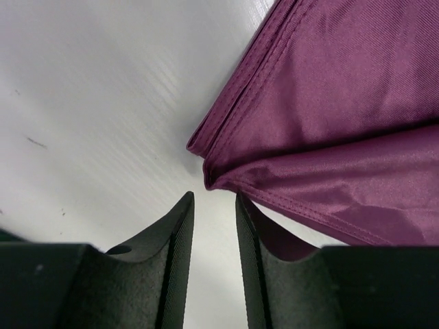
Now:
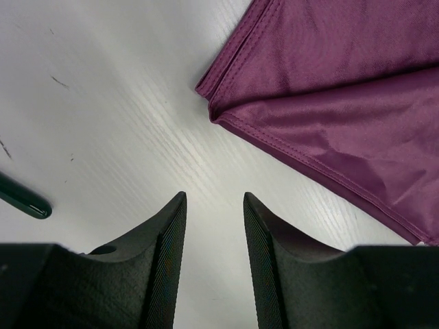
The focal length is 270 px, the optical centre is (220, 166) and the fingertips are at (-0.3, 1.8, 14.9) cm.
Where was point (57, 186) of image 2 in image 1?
[55, 237]
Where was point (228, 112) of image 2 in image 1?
[227, 174]
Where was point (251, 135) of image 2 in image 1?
[255, 196]
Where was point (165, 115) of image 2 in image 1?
[156, 173]
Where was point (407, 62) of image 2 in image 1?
out of view
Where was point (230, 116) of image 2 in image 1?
[229, 178]
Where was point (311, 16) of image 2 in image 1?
[330, 56]
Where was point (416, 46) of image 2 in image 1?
out of view
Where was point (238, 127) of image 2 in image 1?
[240, 189]
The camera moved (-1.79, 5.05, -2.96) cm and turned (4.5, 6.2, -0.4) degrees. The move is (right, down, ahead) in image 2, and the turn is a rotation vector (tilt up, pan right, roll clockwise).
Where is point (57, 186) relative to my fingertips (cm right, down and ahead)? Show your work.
In image 1: (55, 237)
Lens distortion: small
Corrected for the turn = (55, 237) rotated by (-4.5, -6.2, 0.4) degrees = (6, 265)
Shift in y = 265 - 186 = 79 px
Pixels from centre = 265 - 166 = 99 px
Depth = (focal length * move down - pixels from centre * move ahead) / shift = (270 * 5.05 - 99 * (-2.96)) / 79 = (1363.5 - (-293.04)) / 79 = 1656.54 / 79 = 21.0 cm
Right of the camera = (x - centre x) * depth / focal length = (57 - 220) * 21.0 / 270 = -12.7 cm
Down from the camera = (y - centre y) * depth / focal length = (186 - 166) * 21.0 / 270 = 1.6 cm
From the fingertips = (right, down, depth) - fingertips = (-12.7, 1.6, 21.0) - (-0.3, 1.8, 14.9) = (-12.4, -0.2, 6.1) cm
Between the fingers? no
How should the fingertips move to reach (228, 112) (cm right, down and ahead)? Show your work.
In image 1: (227, 174)
Lens distortion: small
Corrected for the turn = (227, 174) rotated by (-4.5, -6.2, 0.4) degrees = (198, 195)
Shift in y = 195 - 112 = 83 px
Pixels from centre = 195 - 166 = 29 px
Depth = (focal length * move down - pixels from centre * move ahead) / shift = (270 * 5.05 - 29 * (-2.96)) / 83 = (1363.5 - (-85.84)) / 83 = 1449.34 / 83 = 17.5 cm
Right of the camera = (x - centre x) * depth / focal length = (228 - 220) * 17.5 / 270 = 0.5 cm
Down from the camera = (y - centre y) * depth / focal length = (112 - 166) * 17.5 / 270 = -3.5 cm
From the fingertips = (right, down, depth) - fingertips = (0.5, -3.5, 17.5) - (-0.3, 1.8, 14.9) = (0.8, -5.3, 2.6) cm
Between the fingers? no
